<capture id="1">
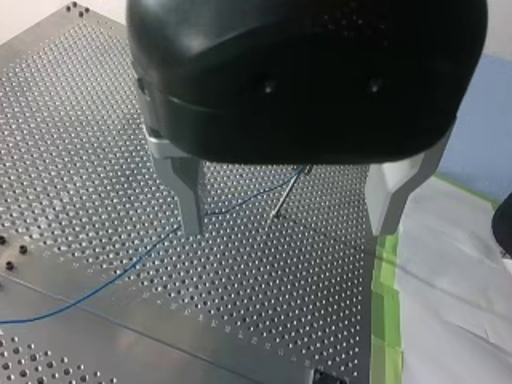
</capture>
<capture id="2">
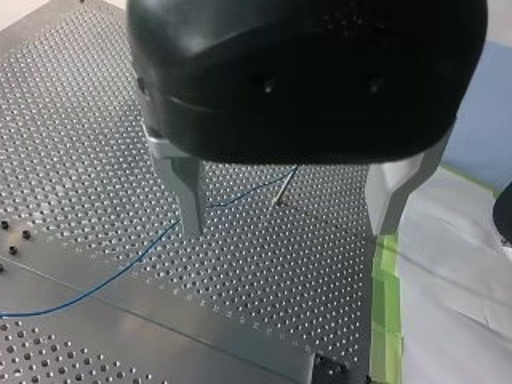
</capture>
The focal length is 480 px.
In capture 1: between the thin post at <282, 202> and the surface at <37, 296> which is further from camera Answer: The thin post at <282, 202>
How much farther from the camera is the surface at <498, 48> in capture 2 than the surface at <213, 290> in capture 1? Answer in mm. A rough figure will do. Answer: 746 millimeters
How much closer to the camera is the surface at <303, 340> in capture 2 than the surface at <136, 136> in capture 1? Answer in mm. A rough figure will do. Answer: 198 millimeters
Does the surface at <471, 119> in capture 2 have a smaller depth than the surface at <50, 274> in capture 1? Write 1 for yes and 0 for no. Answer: 0
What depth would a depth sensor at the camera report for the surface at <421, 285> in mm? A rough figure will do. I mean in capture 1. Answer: 876 millimeters
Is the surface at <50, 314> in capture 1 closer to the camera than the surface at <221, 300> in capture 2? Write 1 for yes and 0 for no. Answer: 1
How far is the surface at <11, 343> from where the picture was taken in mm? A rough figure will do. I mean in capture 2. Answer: 530 millimeters
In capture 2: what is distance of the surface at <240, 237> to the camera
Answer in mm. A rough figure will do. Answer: 769 millimeters
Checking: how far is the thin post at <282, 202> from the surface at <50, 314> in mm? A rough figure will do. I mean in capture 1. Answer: 428 millimeters
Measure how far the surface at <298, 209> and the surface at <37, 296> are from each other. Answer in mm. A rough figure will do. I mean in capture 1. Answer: 470 millimeters
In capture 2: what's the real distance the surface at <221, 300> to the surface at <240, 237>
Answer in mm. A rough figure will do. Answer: 127 millimeters
